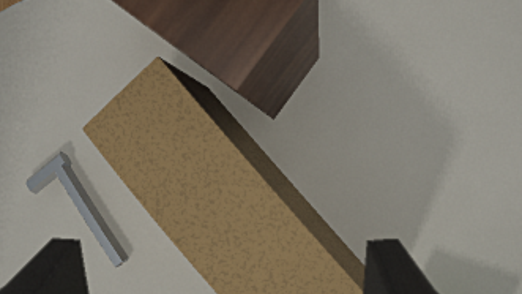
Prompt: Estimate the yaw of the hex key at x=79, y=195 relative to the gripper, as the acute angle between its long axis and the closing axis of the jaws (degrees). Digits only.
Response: 55

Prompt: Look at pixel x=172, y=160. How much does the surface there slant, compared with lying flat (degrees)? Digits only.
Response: 0

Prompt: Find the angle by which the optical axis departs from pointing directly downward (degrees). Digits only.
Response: 7

